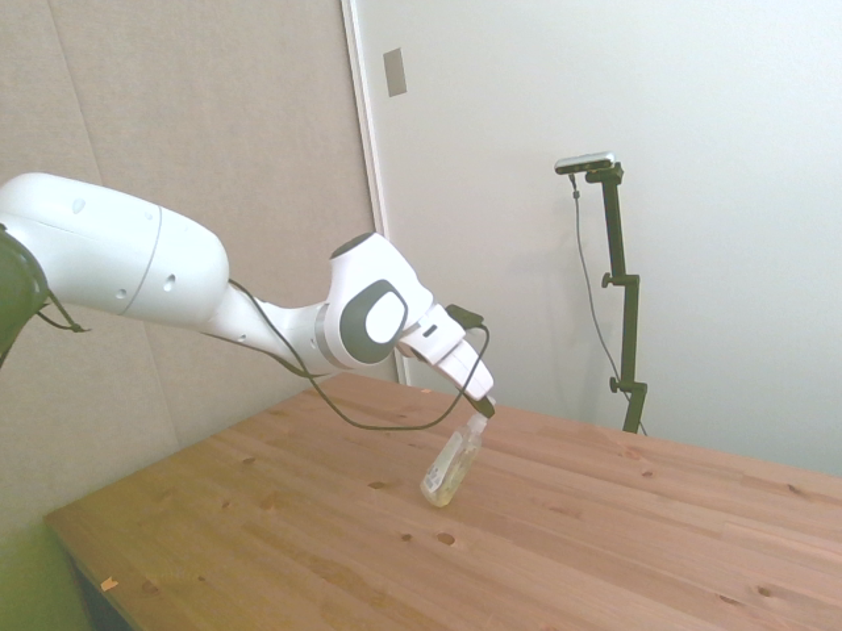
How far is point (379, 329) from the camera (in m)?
0.621
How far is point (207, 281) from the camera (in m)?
0.488
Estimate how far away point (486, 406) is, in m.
0.801
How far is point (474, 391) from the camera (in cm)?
68.2
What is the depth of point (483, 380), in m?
0.684
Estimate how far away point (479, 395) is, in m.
0.686
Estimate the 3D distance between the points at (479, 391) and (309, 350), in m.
0.227
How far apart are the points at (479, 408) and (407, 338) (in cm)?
18.0
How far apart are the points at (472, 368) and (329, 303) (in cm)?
20.3
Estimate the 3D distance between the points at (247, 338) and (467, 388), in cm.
28.5
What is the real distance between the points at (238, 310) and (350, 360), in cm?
14.7
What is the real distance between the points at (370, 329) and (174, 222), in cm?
23.8
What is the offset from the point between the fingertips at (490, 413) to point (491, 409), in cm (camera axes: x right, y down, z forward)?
0.0, -0.8, -1.2
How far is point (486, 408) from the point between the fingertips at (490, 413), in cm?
2.4
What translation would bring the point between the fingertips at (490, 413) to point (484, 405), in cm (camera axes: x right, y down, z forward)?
-1.1, -1.6, -2.2
